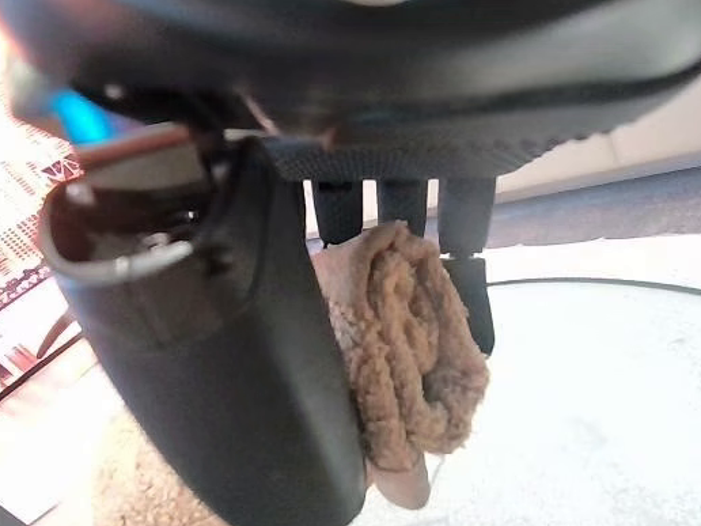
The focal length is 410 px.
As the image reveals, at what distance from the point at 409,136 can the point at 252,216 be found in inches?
1.20

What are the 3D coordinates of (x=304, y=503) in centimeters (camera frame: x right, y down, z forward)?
(-1.1, 5.6, 9.3)

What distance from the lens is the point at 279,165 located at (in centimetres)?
8.3

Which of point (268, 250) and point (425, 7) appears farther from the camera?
point (268, 250)

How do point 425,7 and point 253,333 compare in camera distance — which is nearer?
point 425,7

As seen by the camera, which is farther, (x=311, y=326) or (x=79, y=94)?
(x=311, y=326)

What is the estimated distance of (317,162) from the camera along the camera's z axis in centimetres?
7.8

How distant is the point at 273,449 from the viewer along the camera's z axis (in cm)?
8.5

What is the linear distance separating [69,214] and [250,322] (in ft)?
0.107

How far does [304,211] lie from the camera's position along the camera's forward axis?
0.305 ft

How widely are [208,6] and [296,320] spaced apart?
55 millimetres

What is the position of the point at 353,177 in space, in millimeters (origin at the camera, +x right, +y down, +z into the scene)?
(1, -17, 84)

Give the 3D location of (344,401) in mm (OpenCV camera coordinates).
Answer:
(-1, 34, 98)

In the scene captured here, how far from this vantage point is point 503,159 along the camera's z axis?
75 mm

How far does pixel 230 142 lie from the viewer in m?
0.068

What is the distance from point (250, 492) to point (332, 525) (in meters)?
0.027

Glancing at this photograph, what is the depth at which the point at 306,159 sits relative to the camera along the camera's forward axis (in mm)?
79

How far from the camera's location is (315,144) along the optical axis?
0.232ft

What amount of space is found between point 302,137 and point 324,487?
78 millimetres

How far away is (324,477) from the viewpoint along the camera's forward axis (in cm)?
9.3

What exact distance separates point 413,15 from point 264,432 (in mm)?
76
